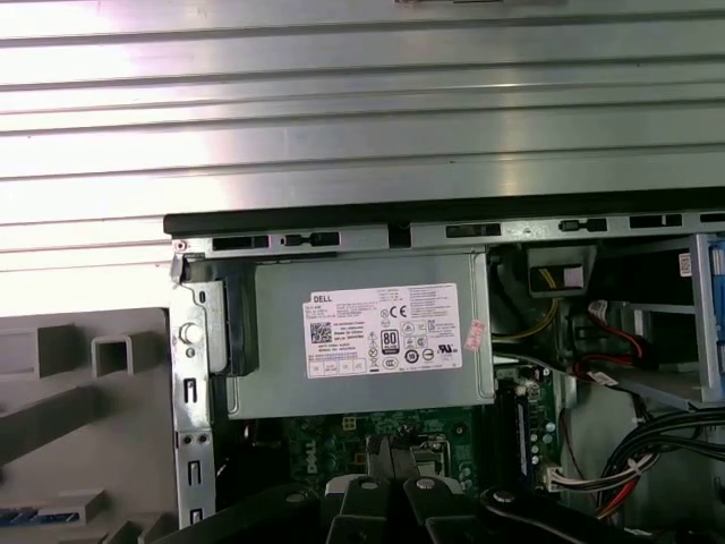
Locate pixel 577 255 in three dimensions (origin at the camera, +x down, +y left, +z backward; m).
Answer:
(-0.012, -0.111, -0.230)

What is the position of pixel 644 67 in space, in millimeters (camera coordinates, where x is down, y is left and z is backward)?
(-186, -250, -392)

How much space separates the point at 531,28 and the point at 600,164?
0.440 ft

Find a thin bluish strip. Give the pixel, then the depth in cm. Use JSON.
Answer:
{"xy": [33, 518], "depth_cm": 34.3}

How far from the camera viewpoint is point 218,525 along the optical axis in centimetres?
9.4

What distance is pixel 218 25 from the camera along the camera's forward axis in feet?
1.258

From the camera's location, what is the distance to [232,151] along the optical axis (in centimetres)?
38.1

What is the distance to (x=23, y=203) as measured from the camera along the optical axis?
37.7cm

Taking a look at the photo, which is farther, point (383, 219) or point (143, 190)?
point (143, 190)

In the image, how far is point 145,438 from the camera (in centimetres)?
36.8

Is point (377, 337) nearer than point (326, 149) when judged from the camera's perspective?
Yes

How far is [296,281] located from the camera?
0.734 ft

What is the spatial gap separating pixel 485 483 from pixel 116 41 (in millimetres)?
485

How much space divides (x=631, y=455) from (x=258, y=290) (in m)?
0.288

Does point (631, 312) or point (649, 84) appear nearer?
point (631, 312)

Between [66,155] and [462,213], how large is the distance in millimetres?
349

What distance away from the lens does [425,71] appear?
388 mm

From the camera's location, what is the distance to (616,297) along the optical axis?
0.994ft
